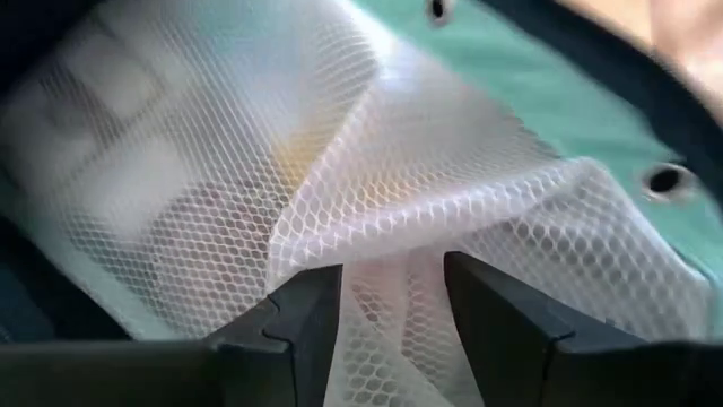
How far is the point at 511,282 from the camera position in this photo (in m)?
0.082

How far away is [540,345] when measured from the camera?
6.1 cm

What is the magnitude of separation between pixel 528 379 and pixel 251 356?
0.050m

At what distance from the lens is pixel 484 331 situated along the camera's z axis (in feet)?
0.267

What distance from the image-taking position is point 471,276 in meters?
0.087

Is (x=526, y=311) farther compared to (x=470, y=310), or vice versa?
(x=470, y=310)

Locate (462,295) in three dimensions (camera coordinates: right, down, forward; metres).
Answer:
(0.025, 0.023, 0.093)

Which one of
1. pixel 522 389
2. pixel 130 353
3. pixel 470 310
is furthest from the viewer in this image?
pixel 470 310

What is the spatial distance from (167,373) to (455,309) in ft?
0.255

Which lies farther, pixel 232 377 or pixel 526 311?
pixel 526 311

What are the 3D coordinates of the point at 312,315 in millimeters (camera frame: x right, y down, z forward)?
(-10, 20, 68)

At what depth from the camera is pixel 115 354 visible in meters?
0.034

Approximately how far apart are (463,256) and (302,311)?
51 millimetres

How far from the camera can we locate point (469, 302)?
3.48 inches

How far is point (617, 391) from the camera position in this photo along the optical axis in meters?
0.045

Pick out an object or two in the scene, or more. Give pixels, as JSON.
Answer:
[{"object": "white mesh", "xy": [390, 311]}]

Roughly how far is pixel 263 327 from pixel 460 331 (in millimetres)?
55

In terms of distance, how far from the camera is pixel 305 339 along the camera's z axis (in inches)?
2.49
